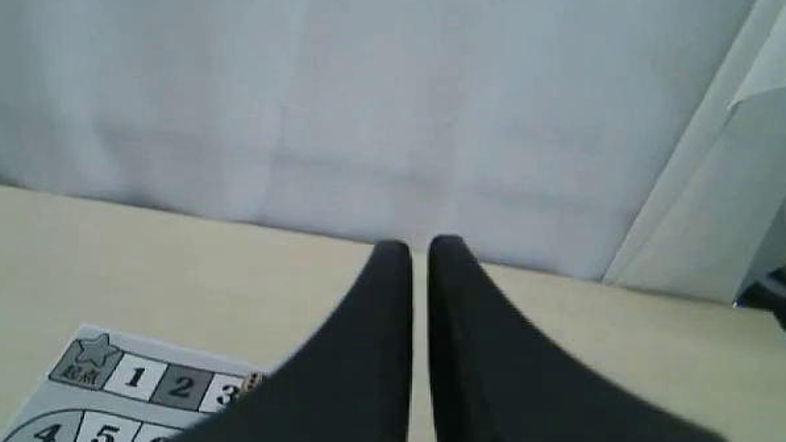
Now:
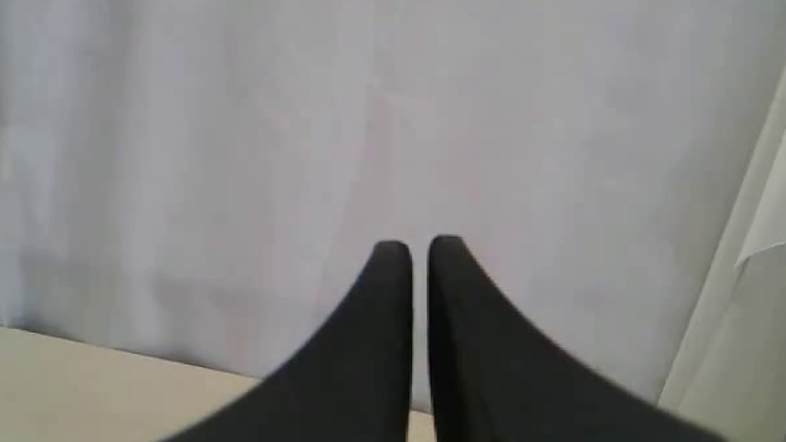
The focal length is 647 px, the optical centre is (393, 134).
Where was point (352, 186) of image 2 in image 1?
[305, 23]
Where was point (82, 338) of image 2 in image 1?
[29, 183]
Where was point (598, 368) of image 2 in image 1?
[570, 204]
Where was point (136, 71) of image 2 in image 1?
out of view
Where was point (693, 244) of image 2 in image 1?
[685, 80]
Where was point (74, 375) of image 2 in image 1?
[23, 226]
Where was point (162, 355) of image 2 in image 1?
[118, 199]
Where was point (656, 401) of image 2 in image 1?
[625, 233]
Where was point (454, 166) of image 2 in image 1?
out of view
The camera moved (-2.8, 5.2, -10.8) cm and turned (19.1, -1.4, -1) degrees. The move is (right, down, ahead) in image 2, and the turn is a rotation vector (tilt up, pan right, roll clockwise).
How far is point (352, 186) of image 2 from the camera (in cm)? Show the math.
Same point in image 1: (305, 23)
Lens distortion: small
Corrected for the turn = (305, 23) rotated by (-19.1, 1.4, 1) degrees = (321, 239)
Disparity in y = 239 - 186 = 53 px
Pixels from centre = 239 - 134 = 105 px
Depth = (focal length * move down - pixels from centre * move ahead) / disparity = (647 * 5.2 - 105 * (-10.8)) / 53 = (3364.4 - (-1134)) / 53 = 4498.4 / 53 = 84.9 cm
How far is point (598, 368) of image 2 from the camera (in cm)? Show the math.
Same point in image 1: (570, 204)
Lens distortion: small
Corrected for the turn = (570, 204) rotated by (-19.1, 1.4, 1) degrees = (603, 445)
Disparity in y = 445 - 368 = 77 px
Pixels from centre = 445 - 134 = 311 px
Depth = (focal length * move down - pixels from centre * move ahead) / disparity = (647 * 5.2 - 311 * (-10.8)) / 77 = (3364.4 - (-3358.8)) / 77 = 6723.2 / 77 = 87.3 cm
